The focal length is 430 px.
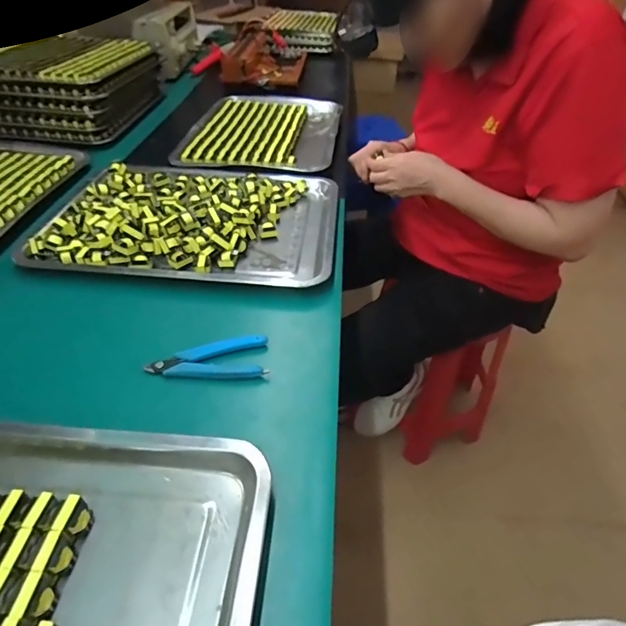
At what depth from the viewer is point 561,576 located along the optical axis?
3.590 ft

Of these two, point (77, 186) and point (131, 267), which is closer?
point (131, 267)

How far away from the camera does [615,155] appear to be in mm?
583

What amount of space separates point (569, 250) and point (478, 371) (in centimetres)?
76.6

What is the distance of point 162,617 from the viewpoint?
0.895 ft

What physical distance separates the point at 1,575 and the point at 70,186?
2.004 feet

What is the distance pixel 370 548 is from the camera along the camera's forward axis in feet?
3.51

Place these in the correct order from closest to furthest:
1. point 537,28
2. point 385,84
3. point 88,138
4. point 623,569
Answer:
point 537,28 → point 88,138 → point 623,569 → point 385,84

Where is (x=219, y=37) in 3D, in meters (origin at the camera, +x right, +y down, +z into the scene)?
(-0.367, -1.081, 1.695)

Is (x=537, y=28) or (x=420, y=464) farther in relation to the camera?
(x=420, y=464)

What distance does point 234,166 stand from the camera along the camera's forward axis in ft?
2.43

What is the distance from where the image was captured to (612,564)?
1.08 m

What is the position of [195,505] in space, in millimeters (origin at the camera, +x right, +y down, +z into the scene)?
(-87, 143, 322)

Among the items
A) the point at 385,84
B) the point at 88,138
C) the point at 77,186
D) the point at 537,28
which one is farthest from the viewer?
the point at 385,84

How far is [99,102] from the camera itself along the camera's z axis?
820mm

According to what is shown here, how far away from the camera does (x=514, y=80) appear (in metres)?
0.64

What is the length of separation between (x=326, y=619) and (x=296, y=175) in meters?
0.62

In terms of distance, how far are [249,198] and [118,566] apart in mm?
496

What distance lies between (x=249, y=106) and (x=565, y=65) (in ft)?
2.19

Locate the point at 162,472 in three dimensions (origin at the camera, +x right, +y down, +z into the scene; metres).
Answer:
(-0.117, 0.124, 0.337)

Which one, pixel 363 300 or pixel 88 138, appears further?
pixel 363 300

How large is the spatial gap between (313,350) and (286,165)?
1.401 ft

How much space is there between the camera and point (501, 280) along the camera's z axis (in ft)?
2.69
